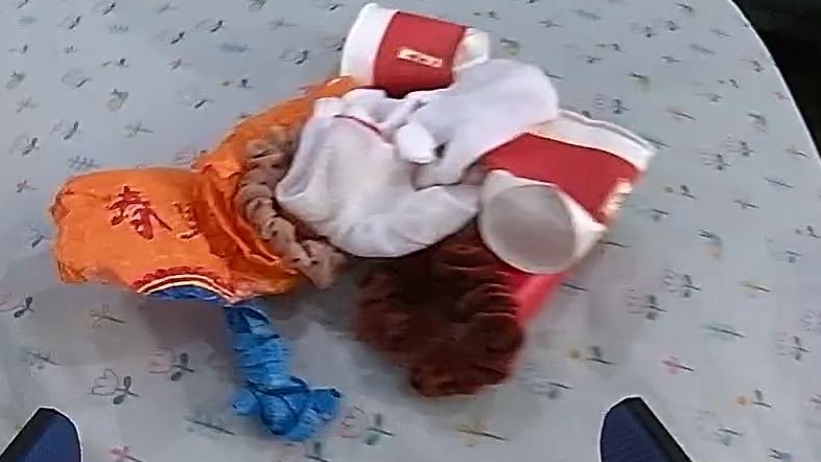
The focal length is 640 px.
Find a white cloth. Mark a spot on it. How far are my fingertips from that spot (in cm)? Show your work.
Where the fingertips would meet: at (335, 385), depth ≈ 13.1 cm
White cloth: at (347, 184), depth ≈ 29.8 cm
Ahead = object depth - fingertip depth = 29.8 - 13.1 = 16.7 cm
Right of the fingertips ≈ 0.5 cm
Down from the fingertips ≈ -5.0 cm
Straight-line distance = √(ahead² + right² + down²) = √(16.7² + 0.5² + (-5.0)²) = 17.4 cm
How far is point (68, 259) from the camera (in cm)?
25.0
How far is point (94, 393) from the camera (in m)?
0.292
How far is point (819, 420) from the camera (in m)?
0.263
